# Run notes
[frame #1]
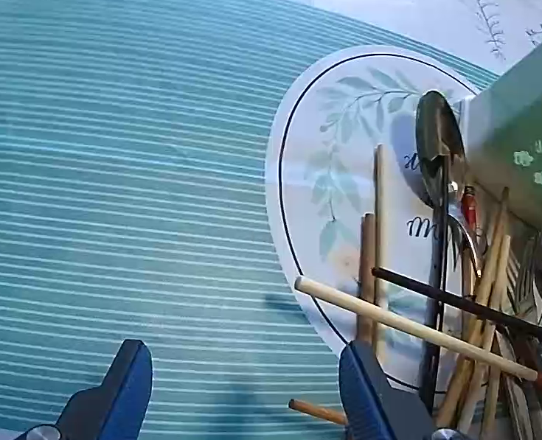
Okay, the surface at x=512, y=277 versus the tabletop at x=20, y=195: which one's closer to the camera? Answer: The tabletop at x=20, y=195
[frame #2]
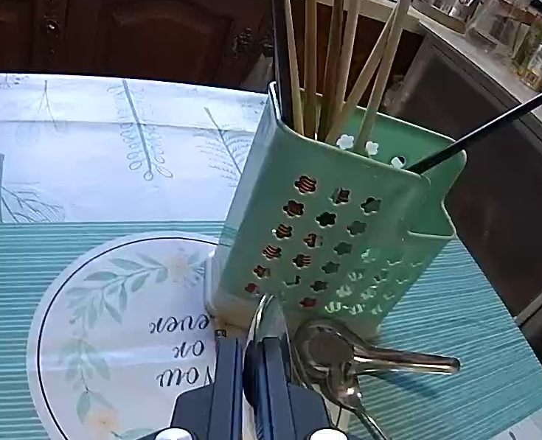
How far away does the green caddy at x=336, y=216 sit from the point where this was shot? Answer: Roughly 25.1 centimeters
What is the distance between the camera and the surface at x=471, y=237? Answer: Roughly 89.8 centimeters
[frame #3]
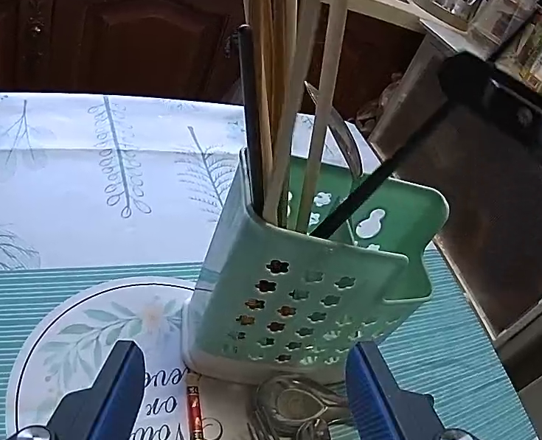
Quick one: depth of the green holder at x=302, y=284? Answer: Roughly 23.3 centimeters
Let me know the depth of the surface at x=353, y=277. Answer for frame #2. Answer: Roughly 28.8 centimeters
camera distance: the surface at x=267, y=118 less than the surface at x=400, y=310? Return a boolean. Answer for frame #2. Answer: True
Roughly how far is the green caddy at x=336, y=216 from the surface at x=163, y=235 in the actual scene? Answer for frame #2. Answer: Roughly 15.8 centimeters
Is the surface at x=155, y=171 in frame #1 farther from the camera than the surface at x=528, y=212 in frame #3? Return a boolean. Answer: False
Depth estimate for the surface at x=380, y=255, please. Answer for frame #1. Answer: Roughly 21.6 centimeters
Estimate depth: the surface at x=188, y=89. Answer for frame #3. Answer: Roughly 90.9 centimeters
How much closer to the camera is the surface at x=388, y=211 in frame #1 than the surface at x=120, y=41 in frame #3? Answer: 54.2 centimeters
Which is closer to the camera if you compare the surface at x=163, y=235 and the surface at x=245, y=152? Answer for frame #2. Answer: The surface at x=163, y=235
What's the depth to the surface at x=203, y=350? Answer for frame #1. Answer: Roughly 17.8 centimeters
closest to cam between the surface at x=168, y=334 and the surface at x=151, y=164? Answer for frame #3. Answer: The surface at x=168, y=334
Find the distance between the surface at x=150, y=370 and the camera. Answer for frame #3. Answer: Roughly 29.3 centimeters
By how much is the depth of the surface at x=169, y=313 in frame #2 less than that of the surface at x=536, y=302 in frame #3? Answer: 42.2 centimeters
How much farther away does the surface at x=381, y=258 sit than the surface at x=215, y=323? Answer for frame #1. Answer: Roughly 3.1 centimeters
